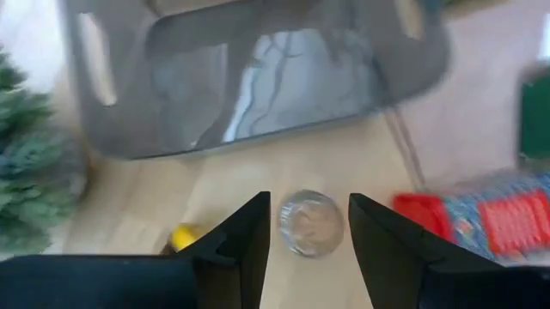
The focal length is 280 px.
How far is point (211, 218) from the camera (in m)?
0.22
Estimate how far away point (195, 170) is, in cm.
22.1
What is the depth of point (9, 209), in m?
0.14
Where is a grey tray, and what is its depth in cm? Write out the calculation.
Pixel: (237, 71)
Edge pixels: (72, 79), (437, 79)
Size in the image = 437 - 72 = 365 px
Actual size ≈ 29.9 cm
Distance = focal length * actual size / size in the image = 280 * 29.9 / 365 = 22.9 cm
